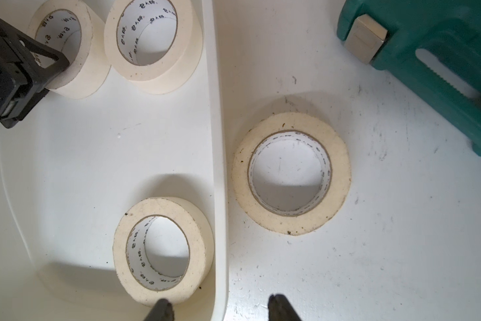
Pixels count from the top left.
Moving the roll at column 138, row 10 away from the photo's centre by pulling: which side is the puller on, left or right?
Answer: Left.
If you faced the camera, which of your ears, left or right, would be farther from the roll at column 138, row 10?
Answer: Left.
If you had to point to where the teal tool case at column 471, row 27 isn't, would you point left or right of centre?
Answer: Left.
